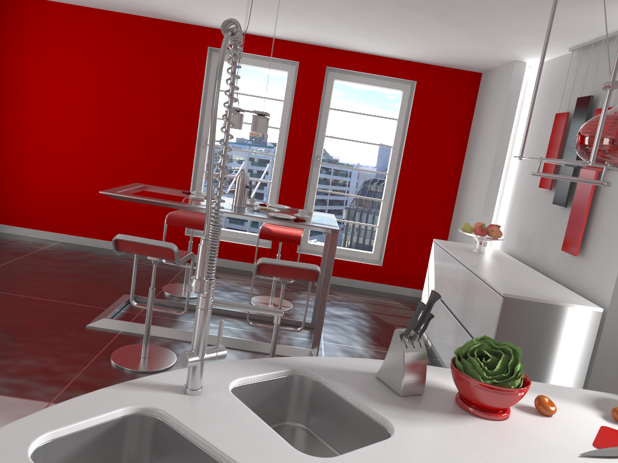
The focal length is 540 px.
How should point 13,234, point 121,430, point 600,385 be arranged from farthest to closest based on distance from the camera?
1. point 13,234
2. point 600,385
3. point 121,430

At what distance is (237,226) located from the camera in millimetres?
6249

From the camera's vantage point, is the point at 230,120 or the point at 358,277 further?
the point at 358,277

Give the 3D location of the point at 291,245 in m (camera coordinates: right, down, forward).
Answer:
(-0.20, 0.16, 6.16)

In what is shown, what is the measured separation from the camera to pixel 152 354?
3595 millimetres

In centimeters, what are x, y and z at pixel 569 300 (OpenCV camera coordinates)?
(158, 42, 326)

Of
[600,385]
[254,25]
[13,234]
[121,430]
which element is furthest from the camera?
[13,234]

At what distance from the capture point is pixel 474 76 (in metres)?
5.85

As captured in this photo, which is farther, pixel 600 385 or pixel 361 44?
pixel 361 44

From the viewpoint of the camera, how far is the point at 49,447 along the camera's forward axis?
115 centimetres

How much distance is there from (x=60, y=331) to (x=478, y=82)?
4.77 metres

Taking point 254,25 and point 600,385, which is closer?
point 600,385

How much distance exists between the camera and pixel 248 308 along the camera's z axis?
1.37 metres

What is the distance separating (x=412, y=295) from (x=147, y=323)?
3.57 m

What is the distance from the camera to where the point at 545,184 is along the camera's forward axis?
423 centimetres

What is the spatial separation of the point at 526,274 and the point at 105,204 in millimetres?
4514

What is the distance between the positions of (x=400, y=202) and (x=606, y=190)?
9.01 ft

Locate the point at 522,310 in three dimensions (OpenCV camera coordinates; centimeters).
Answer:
(127, 47, 318)

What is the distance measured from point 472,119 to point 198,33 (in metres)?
3.13

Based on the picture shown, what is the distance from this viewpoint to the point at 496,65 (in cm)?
529

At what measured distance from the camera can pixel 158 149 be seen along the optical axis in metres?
5.98

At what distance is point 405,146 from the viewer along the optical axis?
19.6 feet

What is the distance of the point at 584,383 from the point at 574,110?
204 centimetres
